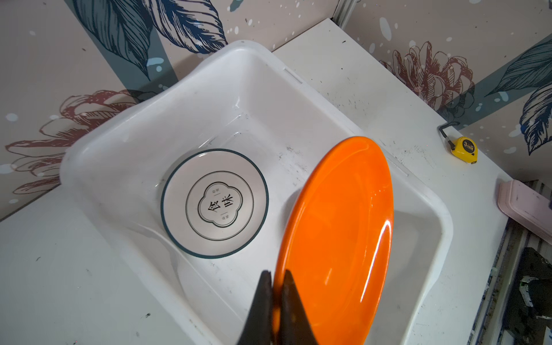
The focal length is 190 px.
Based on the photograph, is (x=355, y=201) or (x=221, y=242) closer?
(x=355, y=201)

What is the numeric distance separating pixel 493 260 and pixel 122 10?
2.650 ft

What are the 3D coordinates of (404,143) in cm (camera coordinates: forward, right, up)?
(49.8, 33.4, 5.9)

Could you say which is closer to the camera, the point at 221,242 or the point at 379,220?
the point at 379,220

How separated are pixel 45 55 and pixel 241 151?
28.7 cm

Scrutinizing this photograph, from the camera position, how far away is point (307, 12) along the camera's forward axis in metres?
0.537

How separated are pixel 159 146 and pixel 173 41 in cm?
17.2

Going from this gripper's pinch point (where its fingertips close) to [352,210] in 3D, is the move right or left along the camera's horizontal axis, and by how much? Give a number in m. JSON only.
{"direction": "right", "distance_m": 0.063}

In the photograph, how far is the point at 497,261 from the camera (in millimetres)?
434

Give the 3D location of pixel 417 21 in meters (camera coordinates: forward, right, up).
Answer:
(0.522, 0.384, 0.371)

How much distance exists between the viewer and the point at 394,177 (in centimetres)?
28.7

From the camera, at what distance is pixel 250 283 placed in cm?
33.1

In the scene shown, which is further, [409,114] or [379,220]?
[409,114]

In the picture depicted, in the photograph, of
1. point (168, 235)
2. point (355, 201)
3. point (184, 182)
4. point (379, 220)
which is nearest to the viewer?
point (355, 201)

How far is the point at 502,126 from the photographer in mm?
522

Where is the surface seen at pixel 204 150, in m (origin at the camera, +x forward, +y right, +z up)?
(0.392, -0.141, 0.034)

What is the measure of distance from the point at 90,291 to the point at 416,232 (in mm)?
498

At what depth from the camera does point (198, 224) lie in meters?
0.333

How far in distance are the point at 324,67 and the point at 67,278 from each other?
0.660 m

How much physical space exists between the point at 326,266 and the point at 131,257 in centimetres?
18.9

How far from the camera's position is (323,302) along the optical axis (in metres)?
0.136

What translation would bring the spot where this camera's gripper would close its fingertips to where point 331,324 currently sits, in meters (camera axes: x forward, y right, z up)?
(0.048, 0.042, -0.056)

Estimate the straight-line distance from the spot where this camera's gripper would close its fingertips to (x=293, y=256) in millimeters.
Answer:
21

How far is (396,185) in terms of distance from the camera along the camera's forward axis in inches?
11.52

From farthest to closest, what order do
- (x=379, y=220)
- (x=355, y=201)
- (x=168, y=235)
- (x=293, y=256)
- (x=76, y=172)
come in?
(x=168, y=235) → (x=76, y=172) → (x=379, y=220) → (x=355, y=201) → (x=293, y=256)

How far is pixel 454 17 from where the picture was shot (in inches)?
18.33

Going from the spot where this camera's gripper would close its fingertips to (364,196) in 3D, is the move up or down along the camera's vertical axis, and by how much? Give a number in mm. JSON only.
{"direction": "up", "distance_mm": 29}
